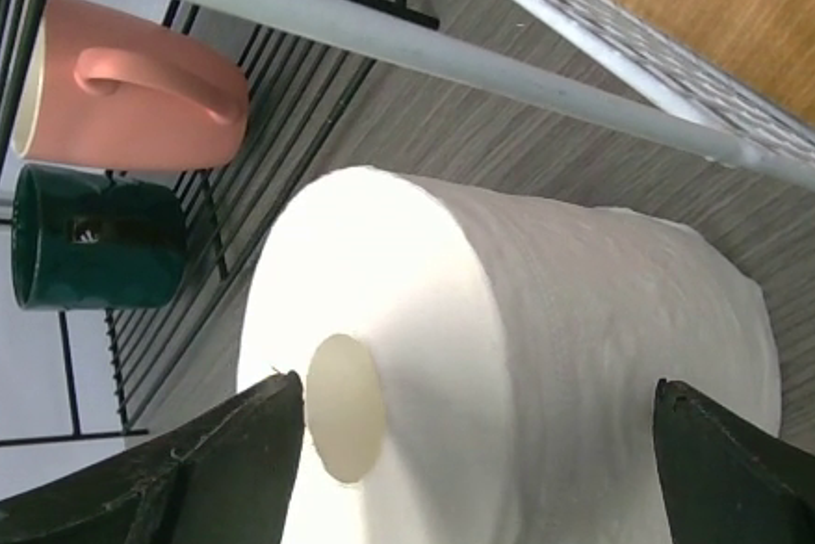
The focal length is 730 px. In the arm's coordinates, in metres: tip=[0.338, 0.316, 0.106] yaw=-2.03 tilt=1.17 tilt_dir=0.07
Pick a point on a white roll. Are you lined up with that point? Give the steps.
White roll: at (481, 338)
Spot straight below the gripper: (473, 402)
Offset right in the image ≈ 0.018 m
Offset up in the image ≈ 0.013 m
Image right, in the arm's axes = (cos(yaw), sin(yaw)) = (cos(-2.03), sin(-2.03)) = (-0.443, -0.896)
Image up, in the arm's axes = (-sin(yaw), cos(yaw)) = (0.896, -0.443)
Move = offset right · image right + offset up · image up = 0.018 · (-0.443, -0.896) + 0.013 · (0.896, -0.443) = (0.004, -0.022) m
New position = tip + move = (0.338, 0.316) + (0.004, -0.022) = (0.342, 0.294) m
Distance to move = √(0.004² + (-0.022)²) = 0.022 m
Lined up (within 0.02 m)? 0.022 ≥ 0.02, so no
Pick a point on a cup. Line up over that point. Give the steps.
Cup: at (123, 93)
Spot straight below the gripper: (473, 402)
Offset right in the image ≈ -0.249 m
Offset up in the image ≈ 0.130 m
Image right, in the arm's axes = (cos(yaw), sin(yaw)) = (cos(-2.03), sin(-2.03)) = (-0.443, -0.896)
Image up, in the arm's axes = (-sin(yaw), cos(yaw)) = (0.896, -0.443)
Move = offset right · image right + offset up · image up = -0.249 · (-0.443, -0.896) + 0.130 · (0.896, -0.443) = (0.227, 0.166) m
New position = tip + move = (0.338, 0.316) + (0.227, 0.166) = (0.565, 0.482) m
Distance to move = √(0.227² + 0.166²) = 0.281 m
Lined up before the move (within 0.02 m)? 0.281 ≥ 0.02, so no
